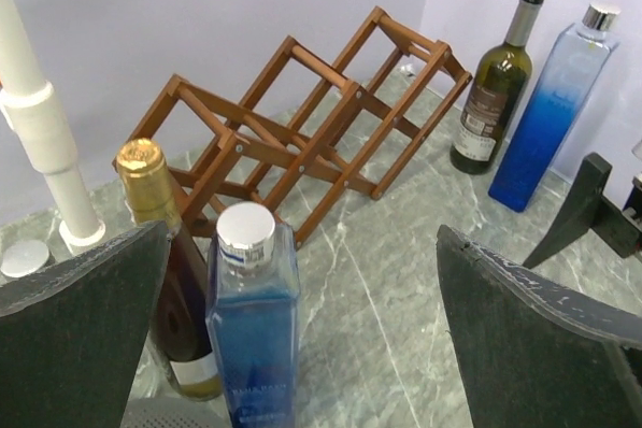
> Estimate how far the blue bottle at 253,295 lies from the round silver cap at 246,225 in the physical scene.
1.7 inches
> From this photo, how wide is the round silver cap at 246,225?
1.2 inches
